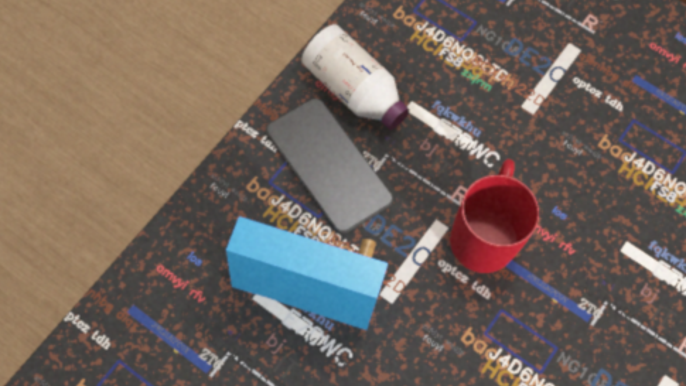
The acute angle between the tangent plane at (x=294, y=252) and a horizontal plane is 0 deg.
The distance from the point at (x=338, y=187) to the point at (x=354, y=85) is 108 millimeters.
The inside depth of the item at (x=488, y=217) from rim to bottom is 78 millimeters.
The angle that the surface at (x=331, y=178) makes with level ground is 0 deg.
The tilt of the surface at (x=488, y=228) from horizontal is 0 deg.
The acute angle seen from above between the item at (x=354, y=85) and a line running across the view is 46 deg.
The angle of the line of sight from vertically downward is 24 deg.
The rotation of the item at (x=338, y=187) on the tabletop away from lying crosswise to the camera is 56 deg.
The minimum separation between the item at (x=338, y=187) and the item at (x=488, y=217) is 67 millimeters.
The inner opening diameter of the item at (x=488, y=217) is 71 millimeters.
